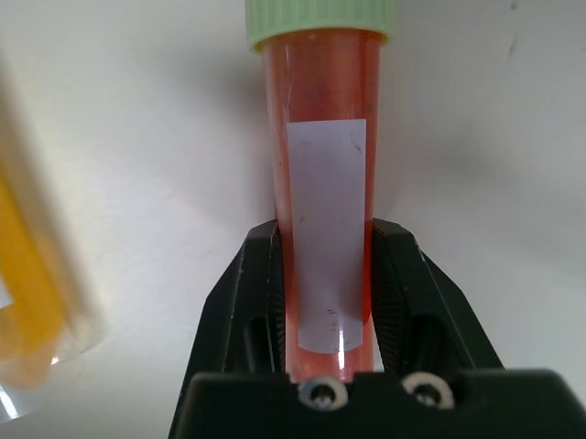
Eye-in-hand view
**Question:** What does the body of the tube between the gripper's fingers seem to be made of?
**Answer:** Clear plastic, by the look of it

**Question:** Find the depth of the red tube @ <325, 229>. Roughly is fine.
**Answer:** 82 millimeters

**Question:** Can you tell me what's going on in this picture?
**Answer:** A black gripper is closed around a capped tube with a blank label, above a pale surface with another tube lying partly in view at the left.

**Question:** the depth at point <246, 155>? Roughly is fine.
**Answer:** 103 millimeters

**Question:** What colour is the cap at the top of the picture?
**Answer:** Light green

